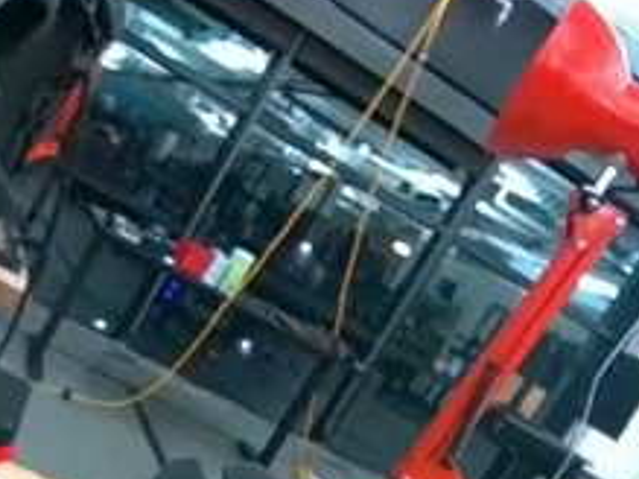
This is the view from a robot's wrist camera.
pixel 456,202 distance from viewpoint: 471 cm
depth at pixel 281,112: 443 cm
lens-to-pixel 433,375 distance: 473 cm
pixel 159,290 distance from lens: 433 cm
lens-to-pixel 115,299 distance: 428 cm
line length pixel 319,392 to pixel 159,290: 93 cm
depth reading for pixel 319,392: 460 cm
